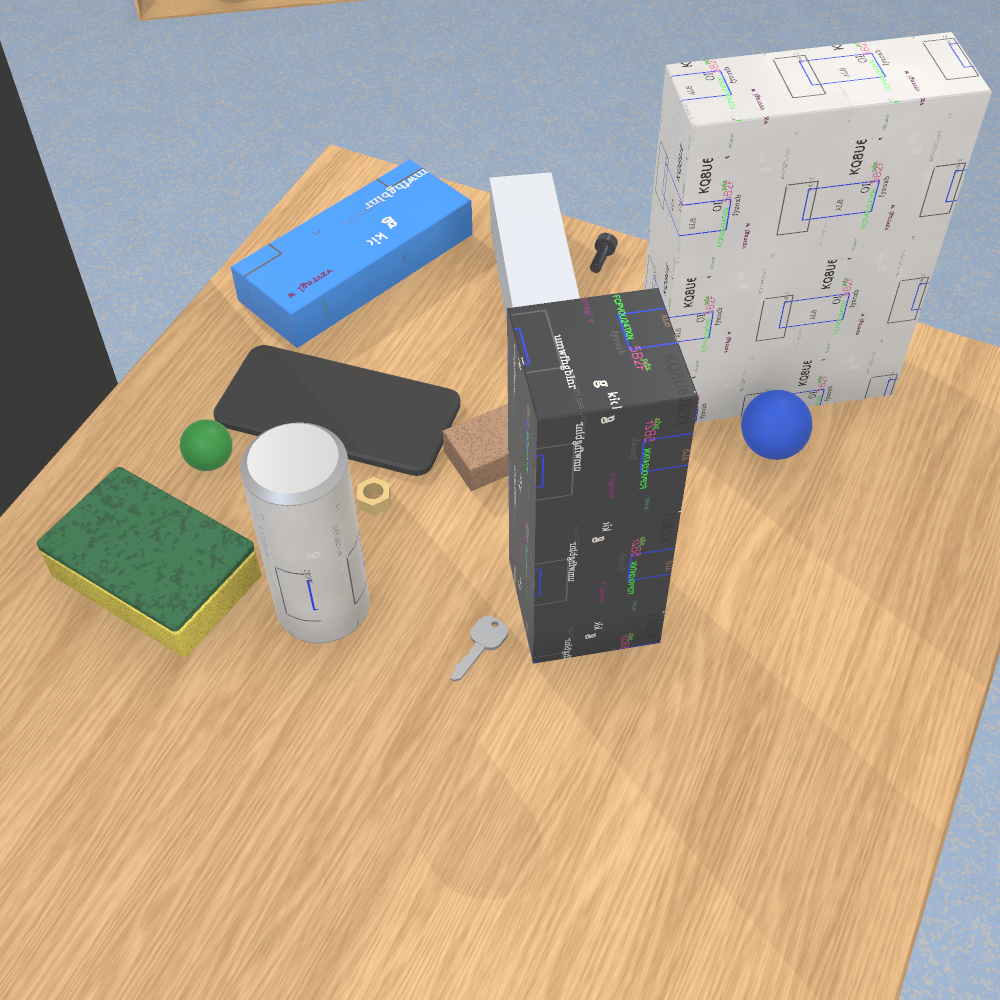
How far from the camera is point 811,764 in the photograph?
27.74 inches

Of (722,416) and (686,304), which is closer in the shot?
(686,304)

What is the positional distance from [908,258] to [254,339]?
421 mm

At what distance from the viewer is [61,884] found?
669 mm

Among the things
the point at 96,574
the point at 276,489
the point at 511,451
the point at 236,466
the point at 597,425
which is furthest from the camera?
the point at 236,466

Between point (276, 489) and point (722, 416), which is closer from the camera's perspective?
point (276, 489)

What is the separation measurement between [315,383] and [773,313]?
0.292m

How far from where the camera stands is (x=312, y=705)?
72.9cm

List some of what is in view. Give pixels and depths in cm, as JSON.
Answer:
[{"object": "key", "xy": [482, 642], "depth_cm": 74.9}, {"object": "ball", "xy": [776, 424], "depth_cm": 80.0}]

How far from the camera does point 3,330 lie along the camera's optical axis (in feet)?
4.136

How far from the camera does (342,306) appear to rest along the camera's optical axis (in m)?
0.903

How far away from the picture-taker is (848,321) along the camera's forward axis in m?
0.801

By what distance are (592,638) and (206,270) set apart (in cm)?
173.7

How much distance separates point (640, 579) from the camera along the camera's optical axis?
0.696m

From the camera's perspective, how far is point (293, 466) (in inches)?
25.95

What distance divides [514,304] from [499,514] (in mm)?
141

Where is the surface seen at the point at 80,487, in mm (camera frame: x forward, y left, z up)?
(824, 257, 8)

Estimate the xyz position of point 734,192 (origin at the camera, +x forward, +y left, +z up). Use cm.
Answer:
(70.6, -12.3, 16.2)
